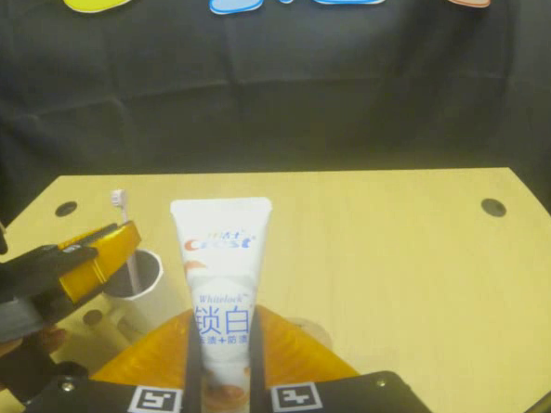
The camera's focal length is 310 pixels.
**Question:** What's the distance from my viewpoint to the spot at pixel x=72, y=153 in cm?
**Answer:** 68.7 centimeters

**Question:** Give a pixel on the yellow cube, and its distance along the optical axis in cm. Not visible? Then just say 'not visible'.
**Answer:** not visible

**Question:** At which pixel can you see the cup, and how far away, in cm? Not visible? Then just say 'not visible'.
**Answer:** x=159, y=295, 26.1 centimeters

**Question:** How far is the white toothpaste tube from me, looking through this camera in cm? Not visible? Then just say 'not visible'.
**Answer:** 11.8 centimeters

**Question:** Point to the light wooden table, then give the depth in cm. Not visible? Then just say 'not visible'.
**Answer:** x=416, y=277, 36.3 centimeters

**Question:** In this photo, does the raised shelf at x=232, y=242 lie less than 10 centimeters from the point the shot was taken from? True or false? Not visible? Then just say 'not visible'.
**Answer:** not visible

**Question:** How much further from the camera does the spot at pixel x=351, y=165 appear to be than the spot at pixel x=379, y=200 in cm?
**Answer:** 16.1 centimeters

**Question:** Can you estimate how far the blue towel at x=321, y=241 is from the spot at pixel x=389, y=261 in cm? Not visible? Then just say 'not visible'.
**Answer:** not visible

